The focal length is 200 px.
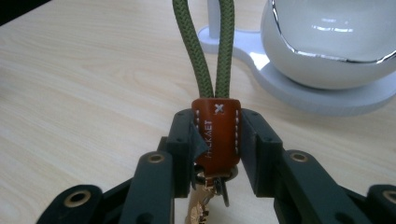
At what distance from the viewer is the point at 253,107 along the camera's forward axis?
0.226 m

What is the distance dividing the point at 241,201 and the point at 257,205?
0.013 metres

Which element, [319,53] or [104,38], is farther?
[104,38]

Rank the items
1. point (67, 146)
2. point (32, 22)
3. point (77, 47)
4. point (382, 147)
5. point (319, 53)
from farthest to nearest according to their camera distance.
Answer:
1. point (32, 22)
2. point (77, 47)
3. point (319, 53)
4. point (67, 146)
5. point (382, 147)

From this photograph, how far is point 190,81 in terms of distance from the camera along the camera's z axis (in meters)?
0.263

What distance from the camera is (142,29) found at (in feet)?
1.179

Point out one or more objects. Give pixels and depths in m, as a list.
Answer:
- keychain (215, 133): 0.081 m

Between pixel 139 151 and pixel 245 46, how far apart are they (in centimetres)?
19.0

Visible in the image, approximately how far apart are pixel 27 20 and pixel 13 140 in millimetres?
338

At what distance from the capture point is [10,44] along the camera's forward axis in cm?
36.8

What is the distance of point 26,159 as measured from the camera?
0.693ft

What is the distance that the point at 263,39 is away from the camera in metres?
0.210

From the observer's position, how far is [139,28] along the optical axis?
0.362 meters

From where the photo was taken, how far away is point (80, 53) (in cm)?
32.9

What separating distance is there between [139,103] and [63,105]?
10.1cm

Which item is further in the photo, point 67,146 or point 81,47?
point 81,47

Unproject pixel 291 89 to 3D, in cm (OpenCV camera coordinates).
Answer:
(10.2, -2.5, 21.9)

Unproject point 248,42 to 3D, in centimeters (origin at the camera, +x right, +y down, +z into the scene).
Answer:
(6.9, -9.5, 27.7)
